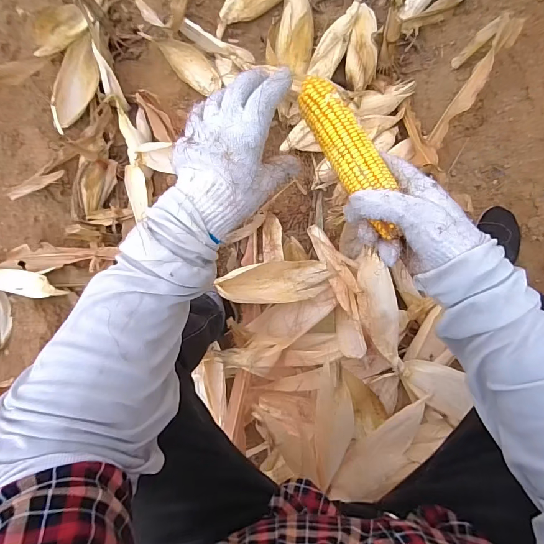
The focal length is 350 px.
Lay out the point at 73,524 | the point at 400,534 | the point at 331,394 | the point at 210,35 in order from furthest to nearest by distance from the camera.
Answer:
the point at 210,35
the point at 331,394
the point at 400,534
the point at 73,524

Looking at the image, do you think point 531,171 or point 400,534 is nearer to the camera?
point 400,534

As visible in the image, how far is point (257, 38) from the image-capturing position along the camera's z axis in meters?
0.867

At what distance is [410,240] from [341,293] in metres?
0.403

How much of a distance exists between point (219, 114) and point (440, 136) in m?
0.593

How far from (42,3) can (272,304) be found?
3.086 ft

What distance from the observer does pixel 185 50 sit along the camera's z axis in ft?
2.733

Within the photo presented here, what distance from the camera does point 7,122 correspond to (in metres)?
0.859

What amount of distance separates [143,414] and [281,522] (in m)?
0.149

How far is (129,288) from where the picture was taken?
0.992 ft

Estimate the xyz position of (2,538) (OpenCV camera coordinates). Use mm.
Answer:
(-151, 149, 223)

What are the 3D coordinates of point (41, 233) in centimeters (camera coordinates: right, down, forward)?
(-51.9, -9.2, 82.9)

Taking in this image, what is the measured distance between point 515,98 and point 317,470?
87.5cm

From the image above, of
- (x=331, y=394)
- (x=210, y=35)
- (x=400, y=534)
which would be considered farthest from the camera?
(x=210, y=35)

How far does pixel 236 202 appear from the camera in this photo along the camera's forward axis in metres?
0.323

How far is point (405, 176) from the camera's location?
0.340m

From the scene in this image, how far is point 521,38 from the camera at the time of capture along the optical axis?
0.741 m

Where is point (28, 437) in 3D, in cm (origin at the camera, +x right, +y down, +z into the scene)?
(-16.5, 11.1, 26.3)

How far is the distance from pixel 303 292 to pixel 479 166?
514 millimetres

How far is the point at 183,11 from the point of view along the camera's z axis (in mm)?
791

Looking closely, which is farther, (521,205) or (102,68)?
(102,68)

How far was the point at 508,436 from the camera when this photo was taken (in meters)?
0.332

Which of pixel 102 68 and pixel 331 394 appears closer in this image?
pixel 331 394
